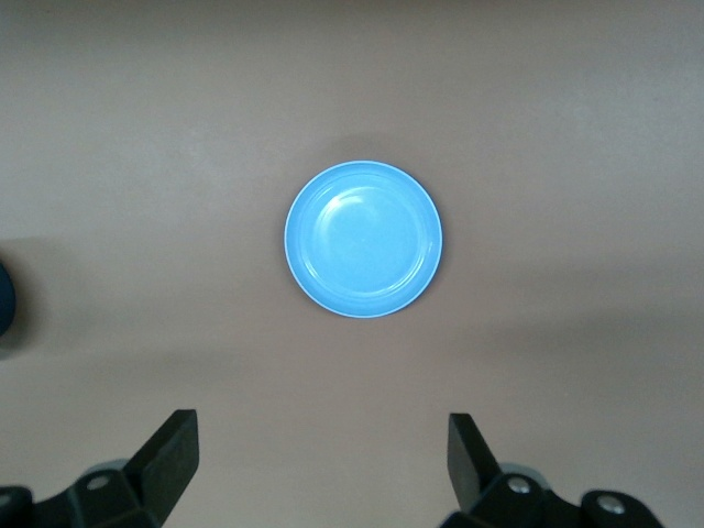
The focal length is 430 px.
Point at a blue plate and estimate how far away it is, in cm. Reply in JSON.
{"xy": [363, 237], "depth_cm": 55.6}
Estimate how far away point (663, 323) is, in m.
0.54
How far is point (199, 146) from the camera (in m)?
0.56
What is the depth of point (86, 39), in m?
0.56
